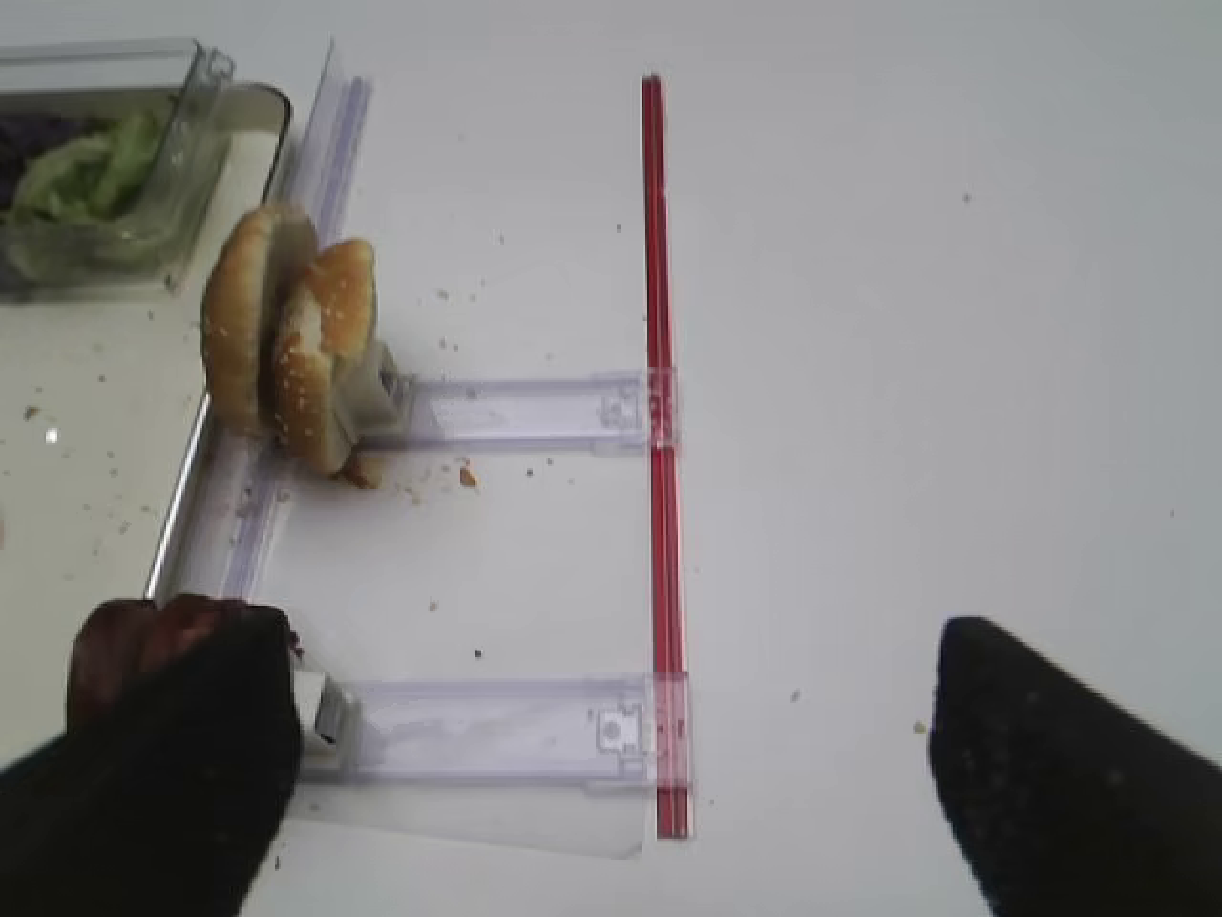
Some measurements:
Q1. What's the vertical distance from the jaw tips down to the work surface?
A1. The tips are 21.0 cm up.

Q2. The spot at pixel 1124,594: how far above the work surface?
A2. Its height is 0.0 cm.

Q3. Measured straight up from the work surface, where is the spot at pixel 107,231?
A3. It's 2.7 cm up.

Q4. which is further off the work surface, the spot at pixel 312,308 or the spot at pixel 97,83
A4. It's the spot at pixel 312,308.

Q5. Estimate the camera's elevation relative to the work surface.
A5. The camera is at 32.8 cm.

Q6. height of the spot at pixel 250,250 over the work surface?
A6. Its height is 10.1 cm.

